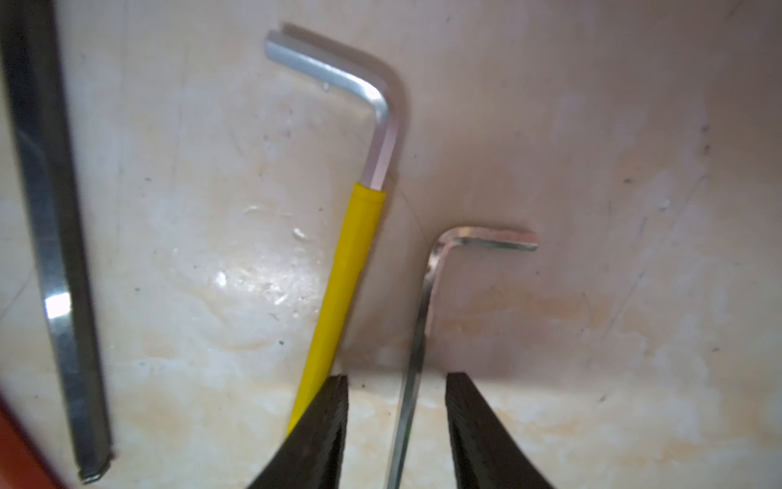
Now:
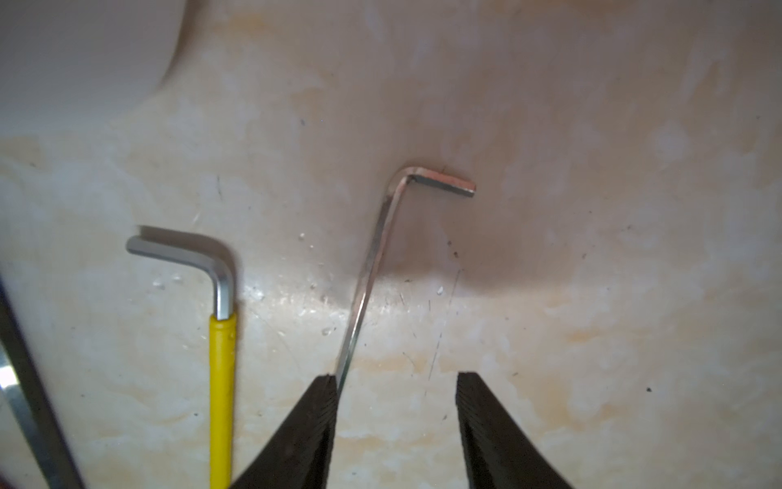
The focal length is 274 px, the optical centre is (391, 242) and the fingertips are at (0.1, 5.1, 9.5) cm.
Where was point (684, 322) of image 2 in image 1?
out of view
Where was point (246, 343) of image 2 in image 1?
[381, 243]
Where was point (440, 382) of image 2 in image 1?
[616, 346]
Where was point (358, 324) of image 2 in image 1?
[538, 238]
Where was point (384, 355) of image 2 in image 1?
[556, 292]
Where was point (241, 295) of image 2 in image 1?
[398, 164]
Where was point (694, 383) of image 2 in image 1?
out of view
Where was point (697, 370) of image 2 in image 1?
out of view
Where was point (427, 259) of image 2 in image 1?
[665, 151]
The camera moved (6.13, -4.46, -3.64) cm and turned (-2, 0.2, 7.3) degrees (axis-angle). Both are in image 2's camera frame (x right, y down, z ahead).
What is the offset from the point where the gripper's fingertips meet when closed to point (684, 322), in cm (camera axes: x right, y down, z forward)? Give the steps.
Match in image 1: out of view, so can't triangulate
Depth by eye: about 13.8 cm
Right of the camera: about 14.8 cm
Down from the camera: about 3.8 cm
From the fingertips = (right, down, depth) - fingertips = (14.8, 3.8, 13.8) - (0.1, 5.1, 9.5) = (14.7, -1.3, 4.3) cm
If I closed now, would that point be between the fingertips? no
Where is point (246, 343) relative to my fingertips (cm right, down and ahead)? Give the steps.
Match in image 1: (381, 243)
Lens distortion: small
Corrected for the turn = (381, 243) rotated by (2, -0.2, -7.3) degrees = (380, 235)
Parallax in x = 380 - 246 = 134 px
Pixels from centre = 380 - 391 = -11 px
Depth = (focal length * move right - pixels from centre * move ahead) / parallax = (274 * 6.13 - (-11) * (-3.64)) / 134 = (1679.62 - 40.04) / 134 = 1639.58 / 134 = 12.2 cm
Right of the camera: about -6.4 cm
Down from the camera: about 4.2 cm
From the fingertips = (right, down, depth) - fingertips = (-6.4, 4.2, 12.2) - (0.1, 5.1, 9.5) = (-6.5, -0.9, 2.7) cm
If I closed now, would that point be between the fingertips? no
